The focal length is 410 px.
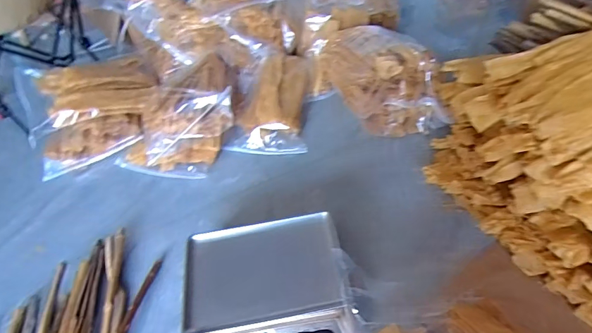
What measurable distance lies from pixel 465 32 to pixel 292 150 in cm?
100.3

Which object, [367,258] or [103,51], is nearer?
[367,258]

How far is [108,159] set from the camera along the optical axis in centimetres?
123.5

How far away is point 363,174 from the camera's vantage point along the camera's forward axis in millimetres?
1098

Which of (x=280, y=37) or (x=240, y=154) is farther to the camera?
(x=280, y=37)

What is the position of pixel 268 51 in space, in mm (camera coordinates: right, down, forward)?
(-90, -376, 1371)

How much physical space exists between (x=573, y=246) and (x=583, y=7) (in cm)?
60.2

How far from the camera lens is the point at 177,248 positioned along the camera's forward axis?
40.11 inches

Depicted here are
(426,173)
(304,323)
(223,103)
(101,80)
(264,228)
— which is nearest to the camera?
(304,323)

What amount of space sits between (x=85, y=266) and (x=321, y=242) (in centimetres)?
56.2

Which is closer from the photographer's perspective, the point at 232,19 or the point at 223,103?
the point at 223,103

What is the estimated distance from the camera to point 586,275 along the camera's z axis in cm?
74.0

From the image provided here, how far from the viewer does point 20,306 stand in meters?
0.92

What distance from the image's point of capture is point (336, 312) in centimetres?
78.0

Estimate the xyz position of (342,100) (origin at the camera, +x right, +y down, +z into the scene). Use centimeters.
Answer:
(14.8, -20.8, 130.1)

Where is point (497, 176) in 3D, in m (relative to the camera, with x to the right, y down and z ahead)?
(0.425, 0.020, 0.840)

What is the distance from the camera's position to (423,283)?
85.3 centimetres

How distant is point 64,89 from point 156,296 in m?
0.70

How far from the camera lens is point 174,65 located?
1.39 metres

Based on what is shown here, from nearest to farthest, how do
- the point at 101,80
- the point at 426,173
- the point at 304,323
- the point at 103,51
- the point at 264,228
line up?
the point at 304,323, the point at 264,228, the point at 426,173, the point at 101,80, the point at 103,51

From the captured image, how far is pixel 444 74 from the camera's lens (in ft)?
3.77

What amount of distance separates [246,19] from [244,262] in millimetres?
861

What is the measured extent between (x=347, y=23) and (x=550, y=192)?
37.29 inches
